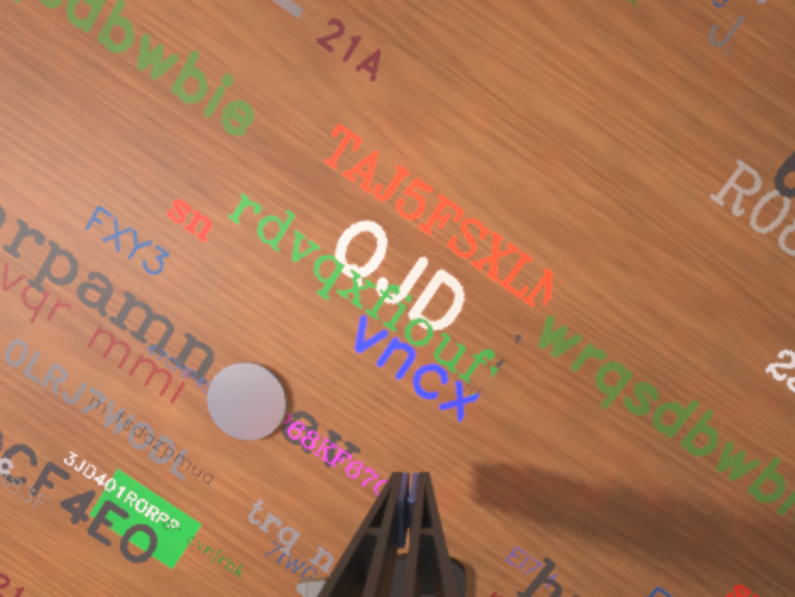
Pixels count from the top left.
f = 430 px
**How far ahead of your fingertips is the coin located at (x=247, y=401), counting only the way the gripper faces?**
About 0.018m.

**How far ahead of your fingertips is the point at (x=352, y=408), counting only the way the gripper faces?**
About 0.019m.

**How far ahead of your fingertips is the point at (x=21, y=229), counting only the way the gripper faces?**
About 0.021m.

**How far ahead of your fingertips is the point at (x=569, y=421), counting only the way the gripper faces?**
About 0.018m.

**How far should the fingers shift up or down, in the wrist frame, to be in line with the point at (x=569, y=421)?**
Go 0.014m up.

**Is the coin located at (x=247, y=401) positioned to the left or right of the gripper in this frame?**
Left, that's it.

